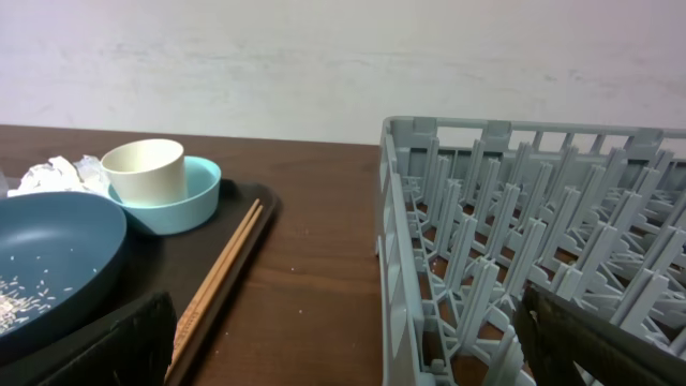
Side offset from my fingertips to the dark-blue bowl seen at (x=62, y=228) in millimetres?
Left by 292 millimetres.
Along the tool's pointing axis, how far past the tip is the dark-blue bowl seen at (x=62, y=228) in millimetres?
Around 238 millimetres.
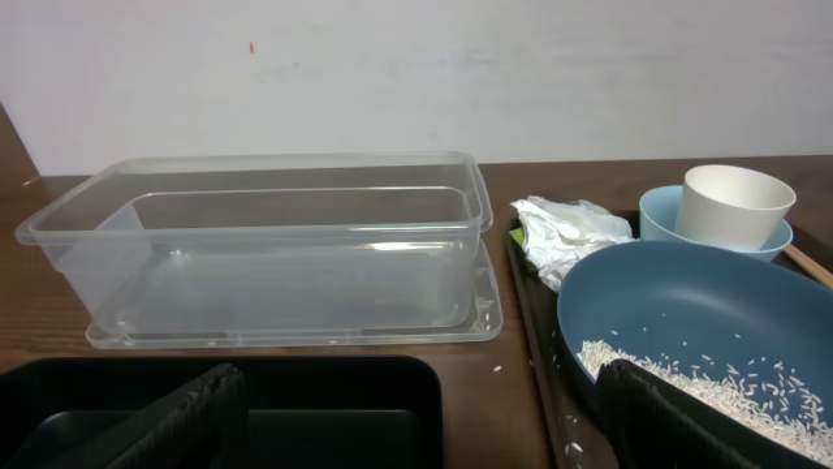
Side offset from my fingertips to the dark-blue bowl seen at (x=693, y=292) in millimetres?
Right by 218 millimetres.
Along the tool's pointing axis, how far past the tip is the dark-blue bowl seen at (x=693, y=292) in millimetres?
Around 210 millimetres.
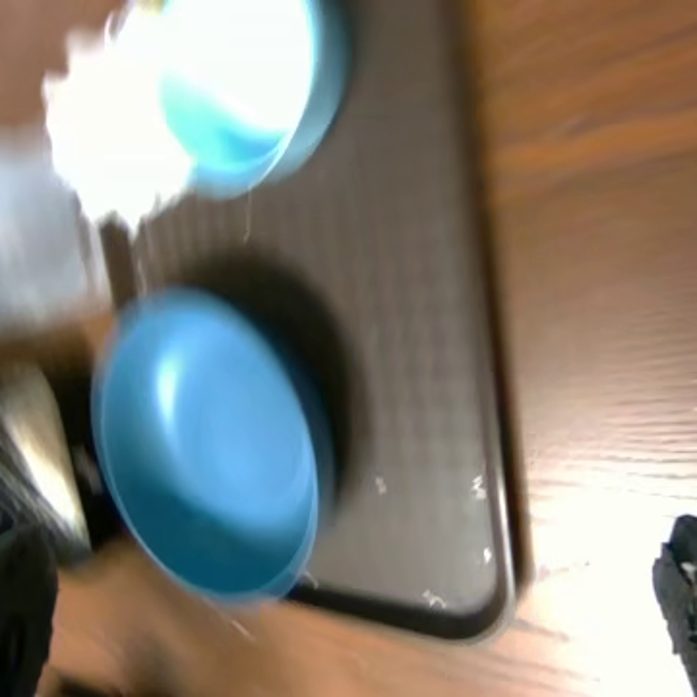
Side offset from my fingertips to the light-blue bowl seen at (x=212, y=448) in millimetres?
Left by 101 millimetres.
Along the tool's pointing axis, how far past the tip is the light-blue bowl seen at (x=212, y=448) in millimetres?
Around 314 millimetres.
